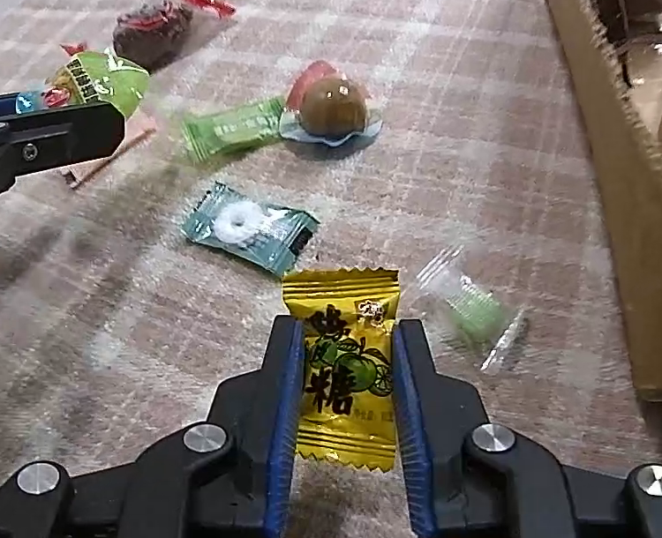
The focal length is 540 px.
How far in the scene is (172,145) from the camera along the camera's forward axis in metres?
0.221

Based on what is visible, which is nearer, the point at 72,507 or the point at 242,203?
the point at 72,507

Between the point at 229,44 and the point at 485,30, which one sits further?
the point at 229,44

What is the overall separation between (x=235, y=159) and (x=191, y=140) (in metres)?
0.019

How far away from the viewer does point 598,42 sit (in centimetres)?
12.0

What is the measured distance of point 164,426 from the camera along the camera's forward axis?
0.500 feet

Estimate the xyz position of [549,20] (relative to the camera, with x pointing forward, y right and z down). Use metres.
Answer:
(0.226, 0.106, -0.117)

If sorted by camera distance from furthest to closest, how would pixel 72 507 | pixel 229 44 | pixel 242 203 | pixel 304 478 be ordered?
pixel 229 44 > pixel 242 203 > pixel 304 478 > pixel 72 507

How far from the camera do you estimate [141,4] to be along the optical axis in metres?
0.307

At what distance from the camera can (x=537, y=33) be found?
0.222 metres

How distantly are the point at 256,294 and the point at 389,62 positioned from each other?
123 mm

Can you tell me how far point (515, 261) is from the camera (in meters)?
0.163

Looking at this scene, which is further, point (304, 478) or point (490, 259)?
point (490, 259)

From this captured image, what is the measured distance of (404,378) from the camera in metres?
0.102

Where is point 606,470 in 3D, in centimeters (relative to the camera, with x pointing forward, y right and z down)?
(12.3, 7.1, 5.5)

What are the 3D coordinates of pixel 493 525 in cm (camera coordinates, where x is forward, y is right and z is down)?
(6.9, 2.3, 3.7)

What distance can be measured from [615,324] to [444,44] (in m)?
0.149

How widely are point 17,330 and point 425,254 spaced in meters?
0.151

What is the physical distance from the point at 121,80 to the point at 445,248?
0.128 metres

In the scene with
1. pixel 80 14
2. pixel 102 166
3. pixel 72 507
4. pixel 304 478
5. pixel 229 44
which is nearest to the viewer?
pixel 72 507

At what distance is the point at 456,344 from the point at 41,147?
13.5cm

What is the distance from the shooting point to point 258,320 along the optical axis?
0.169 metres

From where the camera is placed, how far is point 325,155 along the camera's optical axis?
20.2 cm
